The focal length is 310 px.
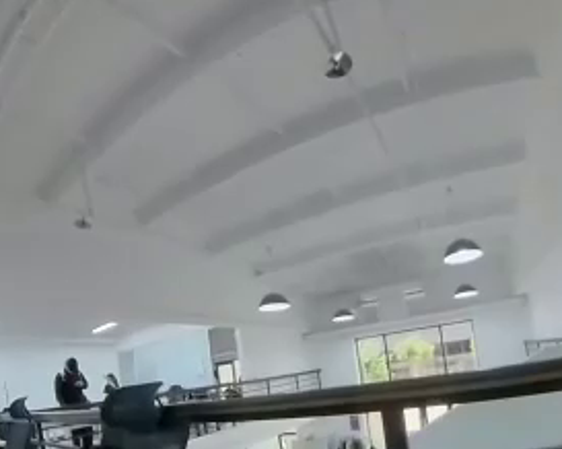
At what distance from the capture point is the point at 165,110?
3333 mm

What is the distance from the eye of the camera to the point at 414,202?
475.4cm

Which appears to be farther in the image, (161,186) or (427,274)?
(427,274)

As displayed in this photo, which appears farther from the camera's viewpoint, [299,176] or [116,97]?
[299,176]

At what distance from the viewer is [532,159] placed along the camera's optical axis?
3451 mm

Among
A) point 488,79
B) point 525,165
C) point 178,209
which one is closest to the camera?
point 488,79

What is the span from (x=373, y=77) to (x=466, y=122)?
129.2cm

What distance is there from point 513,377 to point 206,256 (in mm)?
5635

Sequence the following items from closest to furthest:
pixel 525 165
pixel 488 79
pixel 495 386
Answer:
pixel 495 386, pixel 488 79, pixel 525 165

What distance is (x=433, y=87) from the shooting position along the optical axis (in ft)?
10.050

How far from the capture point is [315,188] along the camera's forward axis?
15.451 feet

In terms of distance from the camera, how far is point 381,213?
501.4 cm

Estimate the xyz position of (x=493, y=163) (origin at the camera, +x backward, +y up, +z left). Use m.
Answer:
(-3.797, 1.023, -2.777)

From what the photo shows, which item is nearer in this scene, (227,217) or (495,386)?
(495,386)

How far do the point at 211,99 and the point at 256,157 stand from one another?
0.895 m

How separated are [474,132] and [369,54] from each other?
1.747 metres

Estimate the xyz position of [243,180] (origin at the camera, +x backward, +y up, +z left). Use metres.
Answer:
(-4.434, 0.591, 0.492)

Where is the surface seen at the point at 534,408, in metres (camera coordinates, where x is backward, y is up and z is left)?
(-1.233, -1.021, -1.521)

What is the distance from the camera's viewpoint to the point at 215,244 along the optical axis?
560.8 centimetres

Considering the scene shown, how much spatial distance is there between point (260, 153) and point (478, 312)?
4.624 meters

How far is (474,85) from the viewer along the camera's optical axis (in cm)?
285.2

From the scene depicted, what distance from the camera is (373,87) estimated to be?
3243 millimetres

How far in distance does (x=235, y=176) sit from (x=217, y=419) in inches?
145.22
